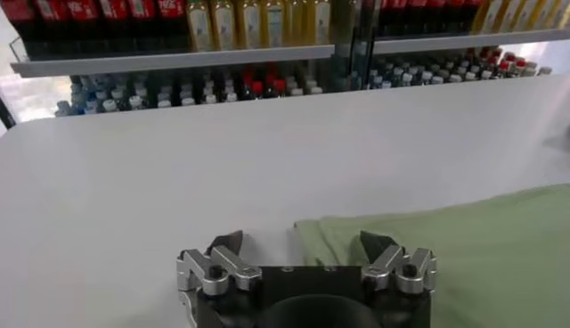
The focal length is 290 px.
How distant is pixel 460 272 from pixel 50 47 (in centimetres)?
101.3

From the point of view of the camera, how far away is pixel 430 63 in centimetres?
124.2

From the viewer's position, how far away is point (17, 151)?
0.322 metres

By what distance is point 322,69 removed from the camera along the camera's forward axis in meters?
1.053

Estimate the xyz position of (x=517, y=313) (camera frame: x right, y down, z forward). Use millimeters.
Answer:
(148, 94, 186)

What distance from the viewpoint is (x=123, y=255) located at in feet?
0.716

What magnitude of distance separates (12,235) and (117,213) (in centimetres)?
7.6

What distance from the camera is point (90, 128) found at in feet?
1.192

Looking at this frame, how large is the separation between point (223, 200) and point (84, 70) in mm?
794

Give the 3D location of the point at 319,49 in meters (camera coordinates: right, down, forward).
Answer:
(0.098, -0.365, 0.908)

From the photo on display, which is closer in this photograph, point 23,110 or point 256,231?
point 256,231

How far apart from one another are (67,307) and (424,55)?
141.6 centimetres

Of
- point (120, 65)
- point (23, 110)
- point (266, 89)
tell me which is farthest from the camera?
point (23, 110)

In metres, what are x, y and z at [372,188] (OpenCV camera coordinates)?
(0.082, 0.021, 0.283)

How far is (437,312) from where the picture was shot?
0.187 m

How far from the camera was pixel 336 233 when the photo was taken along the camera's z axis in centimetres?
23.5

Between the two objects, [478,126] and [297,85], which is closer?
[478,126]

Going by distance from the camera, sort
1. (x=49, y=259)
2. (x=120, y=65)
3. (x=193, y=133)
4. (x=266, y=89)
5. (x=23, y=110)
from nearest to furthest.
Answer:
1. (x=49, y=259)
2. (x=193, y=133)
3. (x=120, y=65)
4. (x=266, y=89)
5. (x=23, y=110)

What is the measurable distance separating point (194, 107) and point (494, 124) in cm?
40.8

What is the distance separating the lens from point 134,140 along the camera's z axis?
0.342 m

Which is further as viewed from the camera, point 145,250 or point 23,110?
point 23,110

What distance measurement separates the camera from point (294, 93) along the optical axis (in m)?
1.003

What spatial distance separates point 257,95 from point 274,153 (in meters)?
0.681
